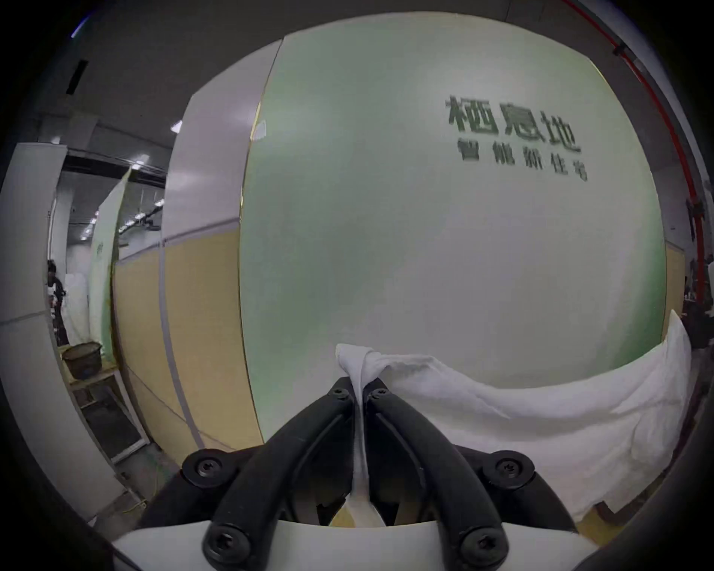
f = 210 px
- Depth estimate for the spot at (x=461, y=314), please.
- 11.8 inches
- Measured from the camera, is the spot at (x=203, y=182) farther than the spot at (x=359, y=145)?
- Yep
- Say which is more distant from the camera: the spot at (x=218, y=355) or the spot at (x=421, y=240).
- The spot at (x=218, y=355)
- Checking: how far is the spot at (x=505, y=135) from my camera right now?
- 10.2 inches
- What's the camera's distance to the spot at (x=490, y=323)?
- 11.4 inches
